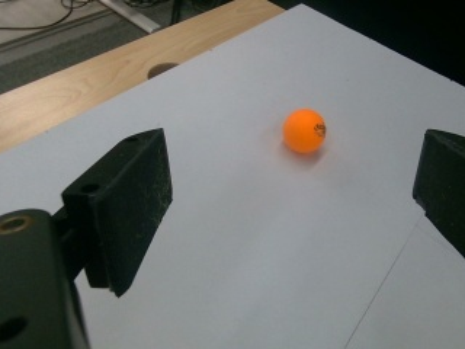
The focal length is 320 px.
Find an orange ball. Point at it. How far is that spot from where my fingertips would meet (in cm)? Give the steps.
Where the fingertips would meet: pixel (286, 160), depth ~ 10.8 cm
Orange ball: pixel (304, 131), depth ~ 27.4 cm
Ahead = object depth - fingertip depth = 27.4 - 10.8 = 16.6 cm
Right of the fingertips ~ 2.3 cm
Down from the fingertips ~ -3.3 cm
Straight-line distance = sqrt(ahead**2 + right**2 + down**2) = sqrt(16.6**2 + 2.3**2 + (-3.3)**2) = 17.1 cm
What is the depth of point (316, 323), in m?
0.211
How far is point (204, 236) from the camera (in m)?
0.238
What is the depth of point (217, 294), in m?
0.214
